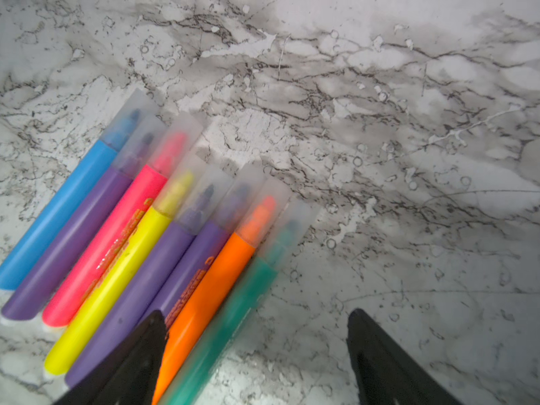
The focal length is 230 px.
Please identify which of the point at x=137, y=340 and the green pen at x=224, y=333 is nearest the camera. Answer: point at x=137, y=340
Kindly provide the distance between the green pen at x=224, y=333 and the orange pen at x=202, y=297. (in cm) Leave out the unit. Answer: 2.1
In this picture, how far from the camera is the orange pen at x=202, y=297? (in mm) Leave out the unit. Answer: 118
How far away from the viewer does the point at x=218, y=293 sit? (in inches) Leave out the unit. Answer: 4.7
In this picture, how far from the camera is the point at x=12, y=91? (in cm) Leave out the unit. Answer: 13.9
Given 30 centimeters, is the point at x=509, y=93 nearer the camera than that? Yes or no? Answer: Yes.
